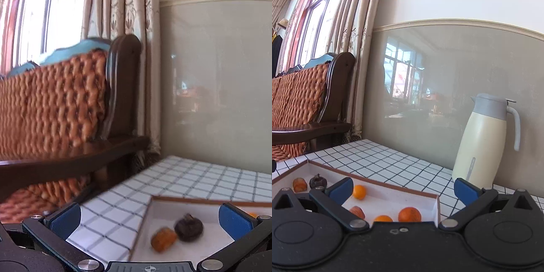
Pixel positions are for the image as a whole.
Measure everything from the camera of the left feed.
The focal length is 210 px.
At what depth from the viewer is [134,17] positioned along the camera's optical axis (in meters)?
0.671

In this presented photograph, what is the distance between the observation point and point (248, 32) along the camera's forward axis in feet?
1.741

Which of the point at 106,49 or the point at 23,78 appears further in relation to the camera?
the point at 23,78

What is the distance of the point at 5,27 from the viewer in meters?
1.437

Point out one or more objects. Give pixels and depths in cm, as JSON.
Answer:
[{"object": "mottled orange-brown fruit", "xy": [163, 239], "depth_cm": 24.8}]

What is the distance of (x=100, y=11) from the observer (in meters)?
0.720

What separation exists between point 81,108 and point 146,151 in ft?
0.873

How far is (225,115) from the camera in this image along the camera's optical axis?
0.619 metres

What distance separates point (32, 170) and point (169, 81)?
53.8 cm

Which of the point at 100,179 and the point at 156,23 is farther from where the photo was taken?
the point at 156,23

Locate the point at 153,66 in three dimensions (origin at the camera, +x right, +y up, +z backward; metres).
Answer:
(0.056, 0.233, -0.682)

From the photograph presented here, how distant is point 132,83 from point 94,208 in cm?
44.2

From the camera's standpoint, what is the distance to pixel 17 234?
78 mm

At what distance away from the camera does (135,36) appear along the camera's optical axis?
25.71 inches

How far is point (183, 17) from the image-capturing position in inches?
25.30

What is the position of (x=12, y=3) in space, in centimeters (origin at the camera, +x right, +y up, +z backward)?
(-117.7, 127.6, -144.3)

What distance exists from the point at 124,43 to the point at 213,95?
0.326m

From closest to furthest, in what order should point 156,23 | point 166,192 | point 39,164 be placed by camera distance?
1. point 39,164
2. point 166,192
3. point 156,23
